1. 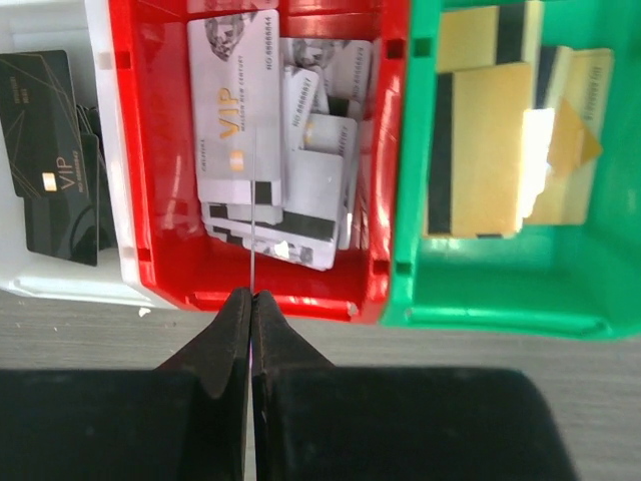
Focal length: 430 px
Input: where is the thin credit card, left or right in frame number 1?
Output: left
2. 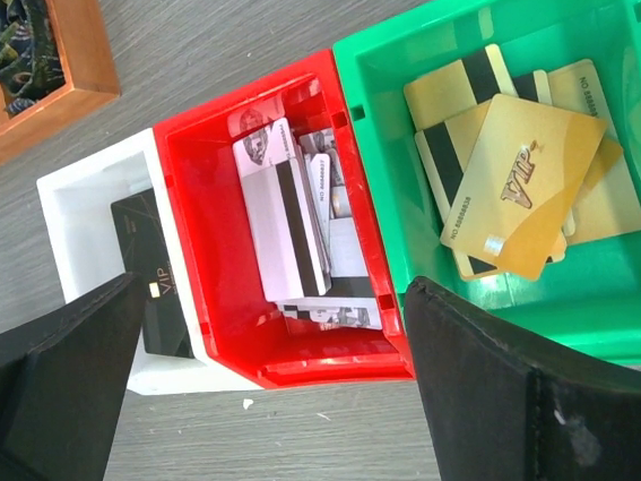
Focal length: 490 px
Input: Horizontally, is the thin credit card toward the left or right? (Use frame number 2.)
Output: right
